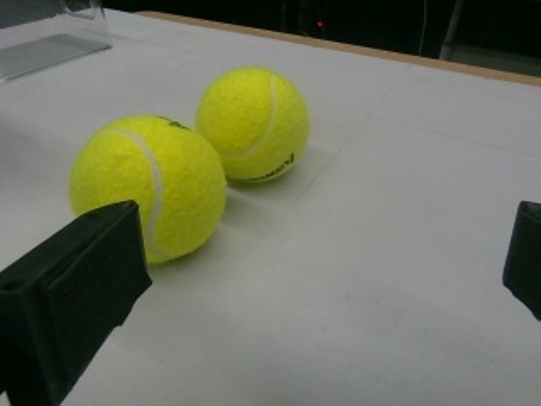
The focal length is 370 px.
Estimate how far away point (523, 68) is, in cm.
133.3
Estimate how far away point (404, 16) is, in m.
1.436
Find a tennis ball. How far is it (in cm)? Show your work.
Pixel: (146, 163)
Edge pixels: (88, 141), (215, 226)
Size in the image = sqrt((215 - 88)^2 + (226 - 141)^2) = 153 px
True size: about 6.1 cm
Depth = focal length * true size / size in the image = 370 * 6.1 / 153 = 14.8 cm
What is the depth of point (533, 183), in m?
0.238
